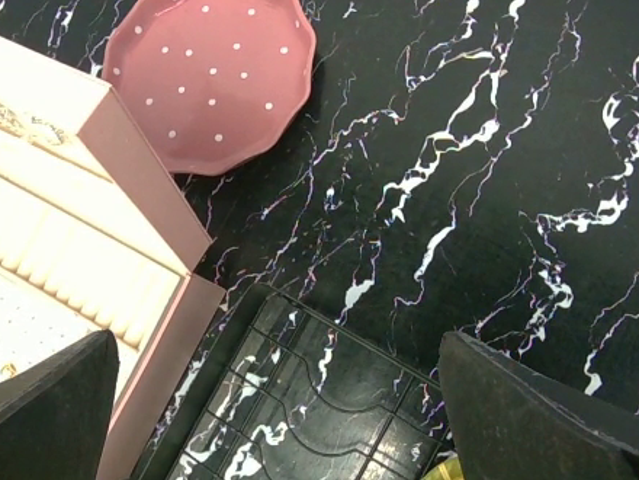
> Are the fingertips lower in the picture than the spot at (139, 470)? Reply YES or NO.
NO.
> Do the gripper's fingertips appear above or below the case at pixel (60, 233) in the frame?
Below.
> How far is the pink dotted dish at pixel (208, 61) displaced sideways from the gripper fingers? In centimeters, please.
6 to the left
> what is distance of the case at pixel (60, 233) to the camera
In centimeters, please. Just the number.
44
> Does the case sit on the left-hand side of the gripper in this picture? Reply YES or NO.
YES.
